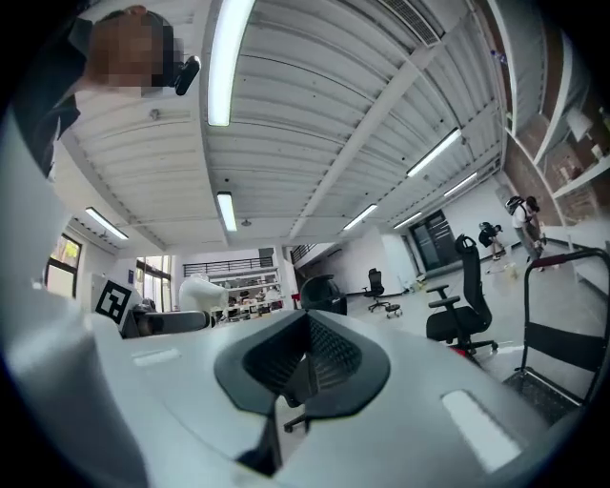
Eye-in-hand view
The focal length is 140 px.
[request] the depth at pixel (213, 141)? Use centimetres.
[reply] 129.0 cm
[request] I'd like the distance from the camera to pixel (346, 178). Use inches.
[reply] 99.9 in
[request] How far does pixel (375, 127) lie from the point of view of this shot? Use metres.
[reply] 1.407 m
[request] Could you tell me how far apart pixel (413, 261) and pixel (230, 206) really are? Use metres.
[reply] 6.397 m
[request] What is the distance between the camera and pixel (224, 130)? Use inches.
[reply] 47.9 in
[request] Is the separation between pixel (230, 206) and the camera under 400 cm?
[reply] yes
